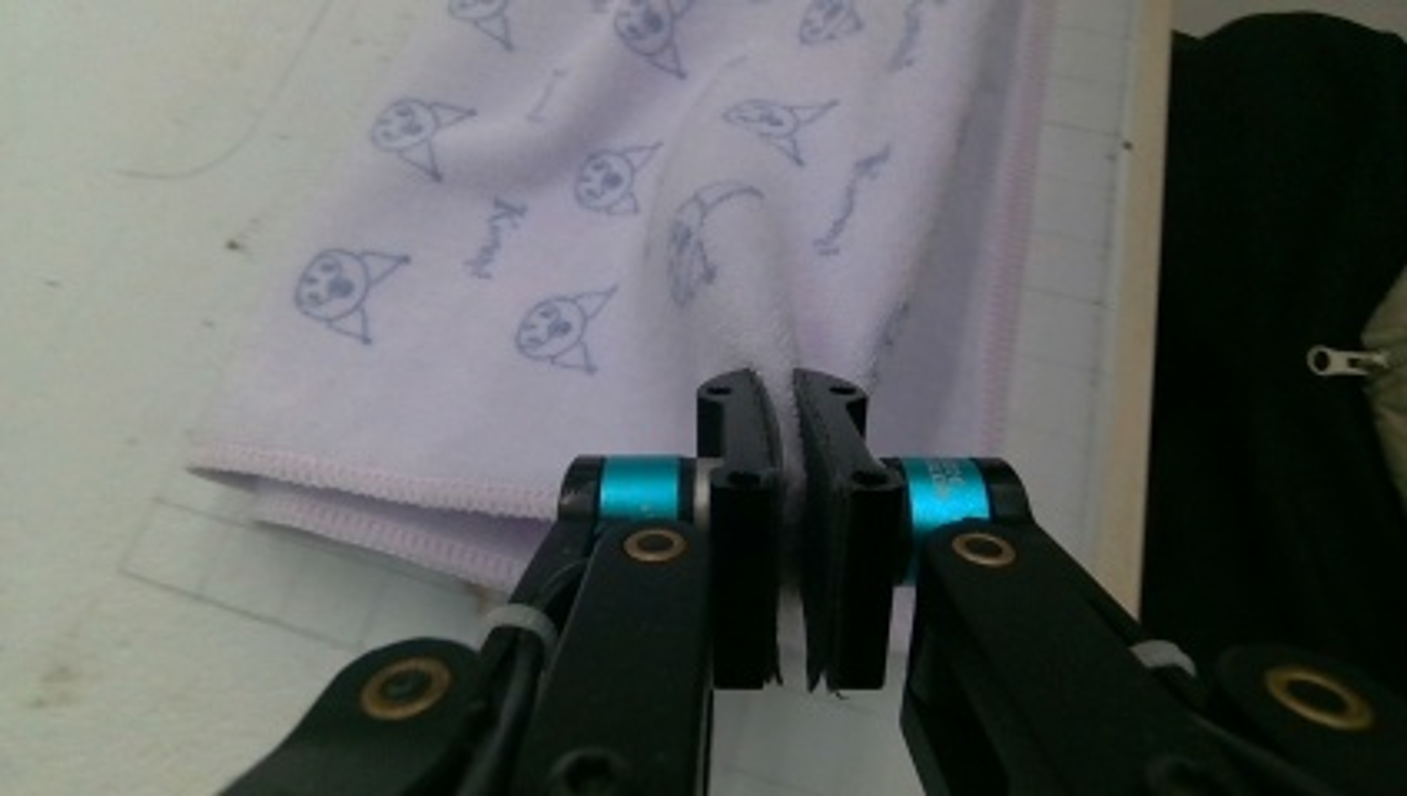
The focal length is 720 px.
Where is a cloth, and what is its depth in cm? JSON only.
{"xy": [598, 177], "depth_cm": 20.7}
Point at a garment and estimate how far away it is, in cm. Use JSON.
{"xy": [1275, 525], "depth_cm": 27.2}
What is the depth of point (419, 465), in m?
0.17
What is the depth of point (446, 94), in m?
0.21
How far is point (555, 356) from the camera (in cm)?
18.4
